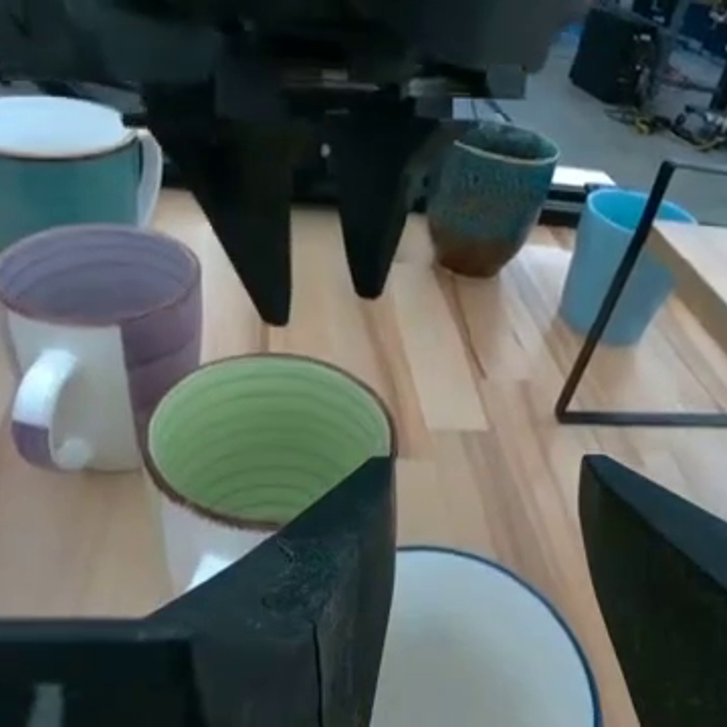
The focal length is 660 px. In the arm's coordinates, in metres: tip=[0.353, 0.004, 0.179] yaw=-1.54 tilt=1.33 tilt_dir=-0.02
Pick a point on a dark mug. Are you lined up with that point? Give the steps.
Dark mug: at (491, 198)
Going straight down, the gripper lands: below the image
Offset right in the image ≈ 0.054 m
Offset up in the image ≈ 0.411 m
Image right, in the arm's axes = (cos(yaw), sin(yaw)) = (cos(-1.54), sin(-1.54)) = (0.031, -1.000)
Image up, in the arm's axes = (-sin(yaw), cos(yaw)) = (1.000, 0.031)
Move = offset right · image right + offset up · image up = 0.054 · (0.031, -1.000) + 0.411 · (1.000, 0.031) = (0.413, -0.041) m
Target = tip + move = (0.353, 0.004) + (0.413, -0.041) = (0.766, -0.037) m
Distance to move = √(0.413² + (-0.041)²) = 0.415 m
Lined up (within 0.02 m)? 0.415 ≥ 0.02, so no
